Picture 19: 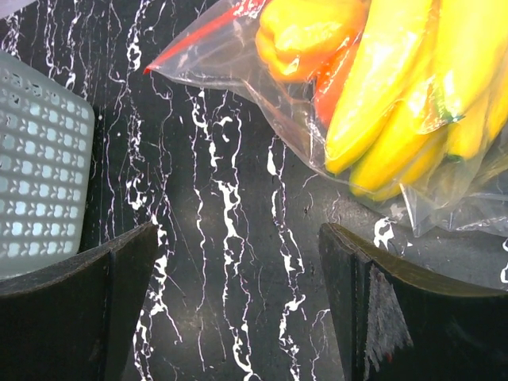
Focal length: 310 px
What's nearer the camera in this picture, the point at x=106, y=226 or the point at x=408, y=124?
point at x=408, y=124
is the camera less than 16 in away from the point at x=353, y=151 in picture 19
Yes
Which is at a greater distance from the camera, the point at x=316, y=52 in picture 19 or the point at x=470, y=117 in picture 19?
point at x=316, y=52 in picture 19
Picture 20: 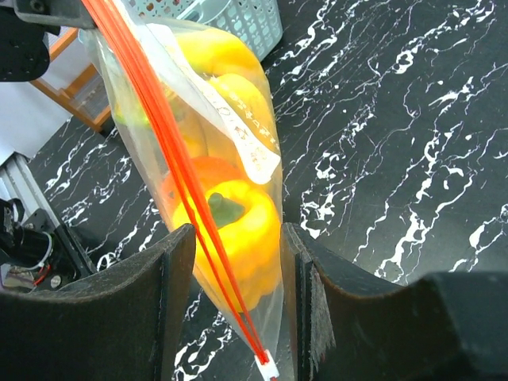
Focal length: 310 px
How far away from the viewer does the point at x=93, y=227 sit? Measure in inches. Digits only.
20.6
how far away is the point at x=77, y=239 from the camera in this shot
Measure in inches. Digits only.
20.7
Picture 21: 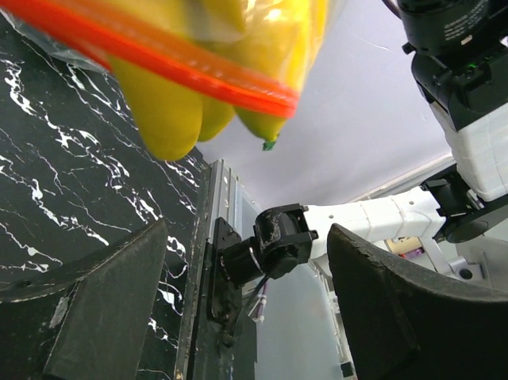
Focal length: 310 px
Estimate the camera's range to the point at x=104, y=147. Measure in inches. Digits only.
15.2
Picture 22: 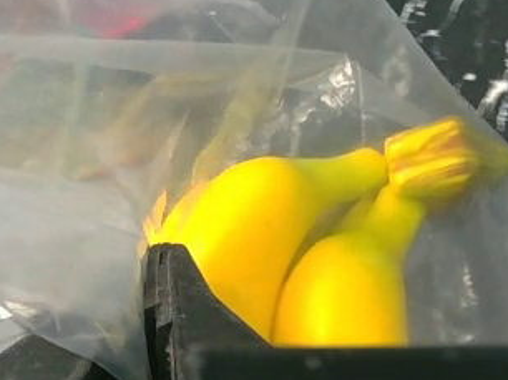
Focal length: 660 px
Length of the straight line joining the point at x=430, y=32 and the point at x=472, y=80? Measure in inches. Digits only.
2.5
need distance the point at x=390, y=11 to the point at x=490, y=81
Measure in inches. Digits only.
4.7
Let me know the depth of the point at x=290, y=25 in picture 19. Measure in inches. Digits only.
8.9
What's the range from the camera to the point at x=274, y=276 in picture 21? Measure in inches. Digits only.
17.1
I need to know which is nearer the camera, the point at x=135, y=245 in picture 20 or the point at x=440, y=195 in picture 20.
point at x=440, y=195 in picture 20
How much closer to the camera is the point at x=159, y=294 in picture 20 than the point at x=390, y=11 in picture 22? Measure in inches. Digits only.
18.0
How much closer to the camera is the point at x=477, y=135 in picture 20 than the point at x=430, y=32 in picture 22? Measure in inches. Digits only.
6.6
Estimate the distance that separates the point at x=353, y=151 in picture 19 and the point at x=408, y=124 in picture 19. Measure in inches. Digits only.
1.3
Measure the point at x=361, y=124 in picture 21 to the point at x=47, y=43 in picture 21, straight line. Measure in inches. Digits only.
22.3
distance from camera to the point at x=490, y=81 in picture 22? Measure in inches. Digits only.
18.8
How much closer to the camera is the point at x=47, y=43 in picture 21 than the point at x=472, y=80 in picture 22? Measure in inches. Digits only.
4.6
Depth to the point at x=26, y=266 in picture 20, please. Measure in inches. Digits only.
19.9
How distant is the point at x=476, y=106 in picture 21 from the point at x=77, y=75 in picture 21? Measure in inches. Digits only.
18.0
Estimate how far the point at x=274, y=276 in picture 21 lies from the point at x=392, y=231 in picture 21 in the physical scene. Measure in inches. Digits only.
6.7
